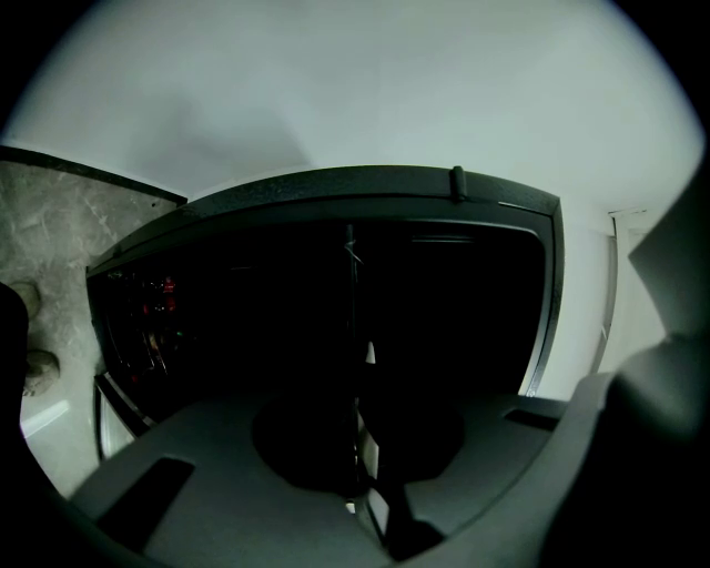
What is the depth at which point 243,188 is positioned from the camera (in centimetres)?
9.0

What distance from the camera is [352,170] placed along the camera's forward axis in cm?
8.6

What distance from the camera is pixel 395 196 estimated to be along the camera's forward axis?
87 mm

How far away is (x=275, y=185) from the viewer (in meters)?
0.09

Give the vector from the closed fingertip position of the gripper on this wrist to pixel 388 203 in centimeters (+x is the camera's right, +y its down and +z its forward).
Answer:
(1.0, -9.8, -2.3)

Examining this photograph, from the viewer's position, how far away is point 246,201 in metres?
0.09

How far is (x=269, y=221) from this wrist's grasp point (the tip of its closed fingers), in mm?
115

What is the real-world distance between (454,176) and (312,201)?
0.281 ft

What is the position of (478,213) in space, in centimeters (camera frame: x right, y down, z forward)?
(7.7, -4.4, 8.7)

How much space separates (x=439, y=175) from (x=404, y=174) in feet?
0.07

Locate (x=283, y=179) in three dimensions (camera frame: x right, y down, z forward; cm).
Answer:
(-4.5, -6.5, 8.9)

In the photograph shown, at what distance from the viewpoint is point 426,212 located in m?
0.09

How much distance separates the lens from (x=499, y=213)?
0.269ft

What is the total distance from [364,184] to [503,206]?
0.09 meters

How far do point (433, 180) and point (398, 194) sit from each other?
24 millimetres

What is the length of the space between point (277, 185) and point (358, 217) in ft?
0.18

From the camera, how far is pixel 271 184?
0.09 meters

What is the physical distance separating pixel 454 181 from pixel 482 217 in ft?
0.10

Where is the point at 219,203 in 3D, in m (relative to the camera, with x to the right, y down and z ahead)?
(-0.096, -0.056, 0.092)

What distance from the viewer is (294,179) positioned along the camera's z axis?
8.8 cm
